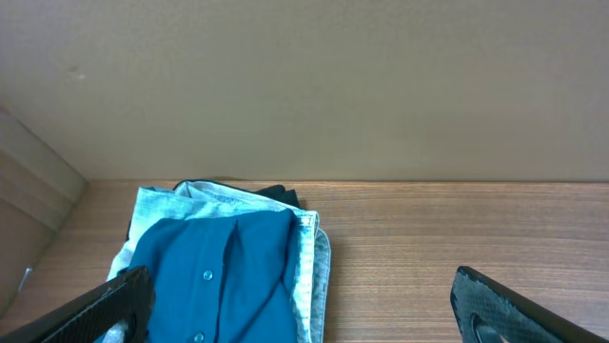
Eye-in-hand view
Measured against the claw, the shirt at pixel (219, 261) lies left.
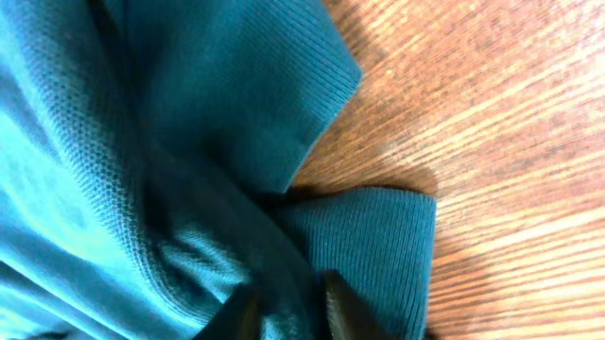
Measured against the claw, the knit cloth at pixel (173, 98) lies left.
